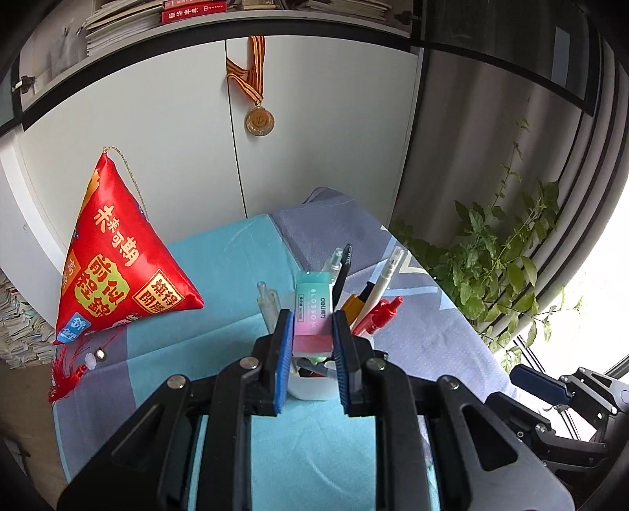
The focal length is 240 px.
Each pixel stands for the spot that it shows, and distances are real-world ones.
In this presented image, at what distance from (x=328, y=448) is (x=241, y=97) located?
57.7cm

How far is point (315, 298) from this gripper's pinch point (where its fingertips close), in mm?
13

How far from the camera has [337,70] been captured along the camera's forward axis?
1.431ft

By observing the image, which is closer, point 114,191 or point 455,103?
point 114,191

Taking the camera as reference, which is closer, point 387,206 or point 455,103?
point 455,103

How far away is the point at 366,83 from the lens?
487 mm

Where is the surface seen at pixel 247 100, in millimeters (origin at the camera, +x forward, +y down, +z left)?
(411, -326, 141)

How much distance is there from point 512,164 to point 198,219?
32.07 inches

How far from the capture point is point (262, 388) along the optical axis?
0.071 m

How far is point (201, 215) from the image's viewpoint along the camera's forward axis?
1.784 ft

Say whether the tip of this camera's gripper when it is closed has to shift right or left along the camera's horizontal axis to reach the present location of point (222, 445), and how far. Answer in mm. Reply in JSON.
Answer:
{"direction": "left", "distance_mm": 23}

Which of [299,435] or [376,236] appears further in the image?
[376,236]

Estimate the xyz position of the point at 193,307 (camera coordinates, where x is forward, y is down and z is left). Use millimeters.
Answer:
(259, 61, 147)

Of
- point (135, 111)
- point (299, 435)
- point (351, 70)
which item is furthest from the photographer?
point (351, 70)

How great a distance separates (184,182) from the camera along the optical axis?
0.467m

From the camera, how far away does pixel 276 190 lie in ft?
1.985

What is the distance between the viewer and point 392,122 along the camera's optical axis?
609 mm

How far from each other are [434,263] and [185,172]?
0.642 m

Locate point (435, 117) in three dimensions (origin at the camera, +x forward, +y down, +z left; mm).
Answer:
(606, -442, -382)

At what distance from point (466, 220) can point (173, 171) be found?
2.181 ft

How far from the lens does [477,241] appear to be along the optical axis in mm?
428

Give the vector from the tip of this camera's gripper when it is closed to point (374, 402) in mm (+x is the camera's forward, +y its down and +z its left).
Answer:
(-63, 13, -20)

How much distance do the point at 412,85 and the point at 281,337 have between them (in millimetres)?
754

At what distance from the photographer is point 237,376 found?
71mm

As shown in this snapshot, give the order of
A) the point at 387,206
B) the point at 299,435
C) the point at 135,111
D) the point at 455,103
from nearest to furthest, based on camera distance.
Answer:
1. the point at 299,435
2. the point at 135,111
3. the point at 455,103
4. the point at 387,206

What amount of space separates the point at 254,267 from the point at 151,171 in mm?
348

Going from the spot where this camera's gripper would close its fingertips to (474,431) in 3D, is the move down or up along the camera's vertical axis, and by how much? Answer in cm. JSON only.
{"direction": "down", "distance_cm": 1.8}
